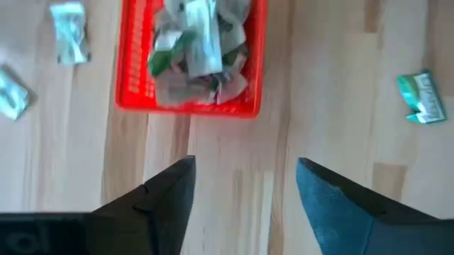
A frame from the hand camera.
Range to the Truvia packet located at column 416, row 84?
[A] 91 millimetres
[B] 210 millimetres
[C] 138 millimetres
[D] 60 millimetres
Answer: B
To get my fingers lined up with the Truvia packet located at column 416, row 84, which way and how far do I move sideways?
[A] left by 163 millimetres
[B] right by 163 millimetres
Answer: B
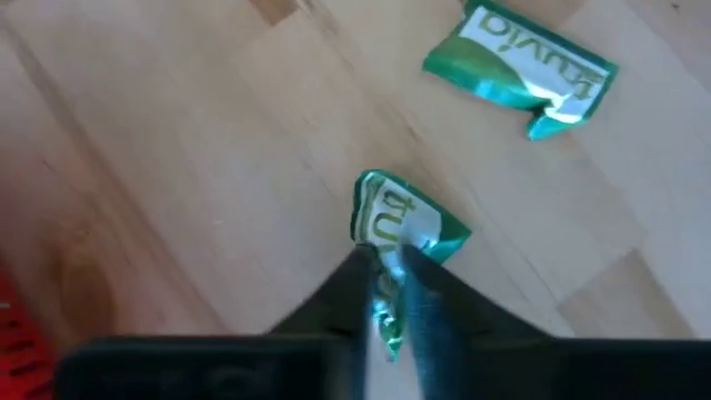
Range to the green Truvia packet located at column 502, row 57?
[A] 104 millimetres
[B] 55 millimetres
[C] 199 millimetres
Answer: A
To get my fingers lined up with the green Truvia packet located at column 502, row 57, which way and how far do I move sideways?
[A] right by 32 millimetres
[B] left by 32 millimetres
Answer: A
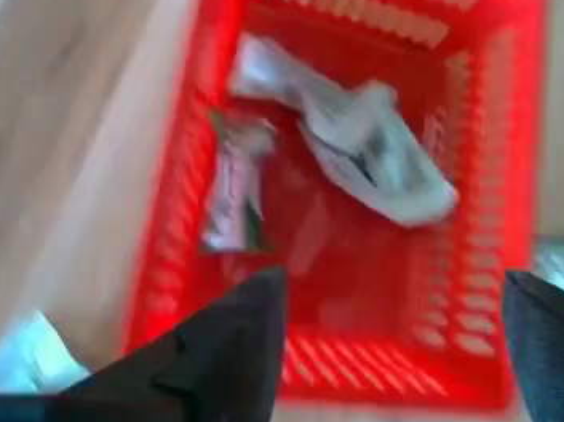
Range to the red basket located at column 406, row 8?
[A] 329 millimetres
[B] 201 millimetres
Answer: B
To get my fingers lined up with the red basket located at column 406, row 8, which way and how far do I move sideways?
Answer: Right by 9 millimetres.
